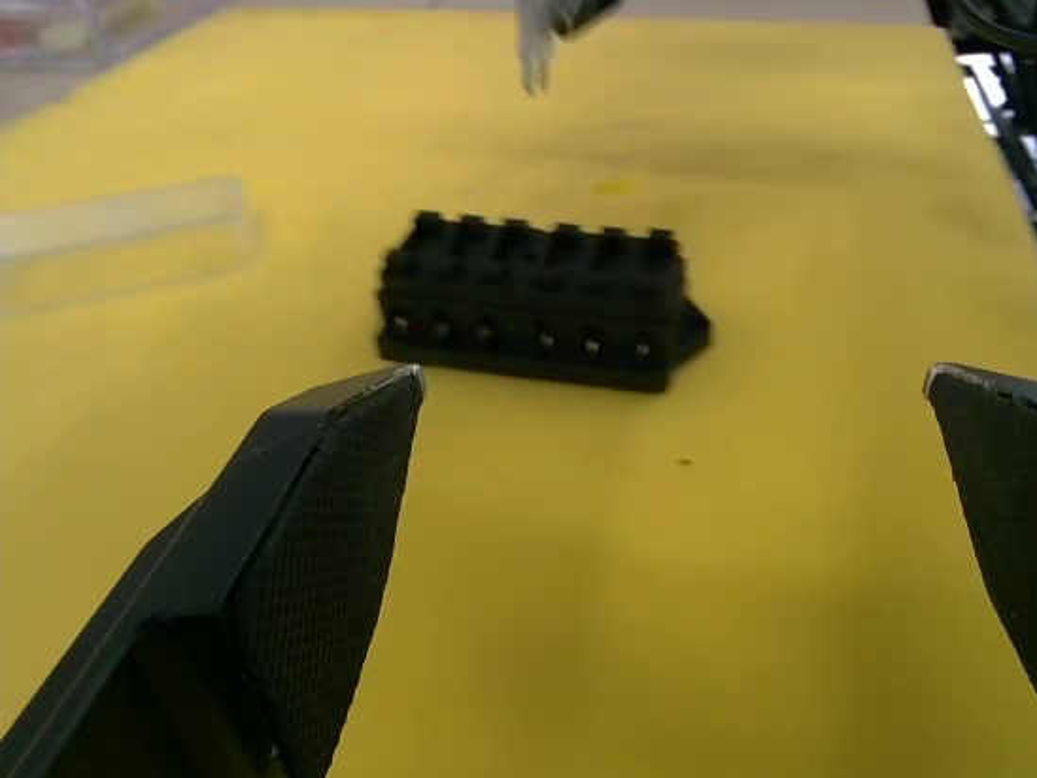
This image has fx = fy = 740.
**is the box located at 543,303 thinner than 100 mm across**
Yep

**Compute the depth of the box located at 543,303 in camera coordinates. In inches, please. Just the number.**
8.2

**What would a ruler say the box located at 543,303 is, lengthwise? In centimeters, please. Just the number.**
9.8

